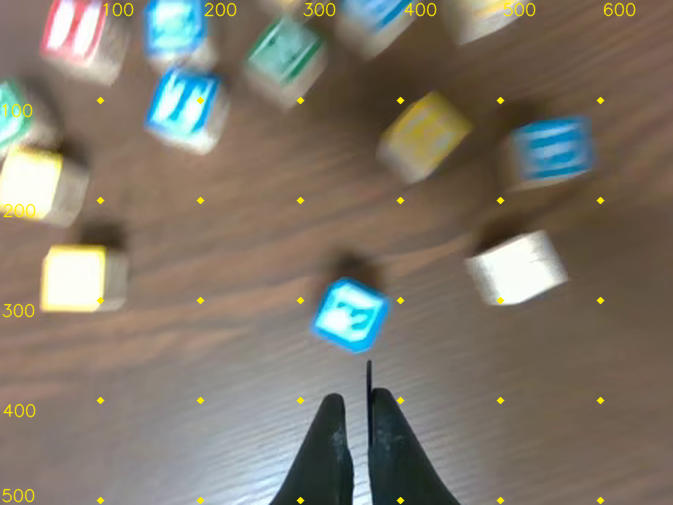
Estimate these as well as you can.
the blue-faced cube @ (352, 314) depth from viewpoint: 10.0 in.
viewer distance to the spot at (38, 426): 11.1 in.
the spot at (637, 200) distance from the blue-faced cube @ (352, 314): 7.4 in.
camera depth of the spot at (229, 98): 11.6 in.
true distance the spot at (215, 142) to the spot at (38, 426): 7.6 in.
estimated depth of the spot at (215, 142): 11.5 in.
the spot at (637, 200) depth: 11.4 in.
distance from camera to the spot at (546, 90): 11.6 in.
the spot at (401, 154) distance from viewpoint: 10.4 in.
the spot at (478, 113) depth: 11.6 in.
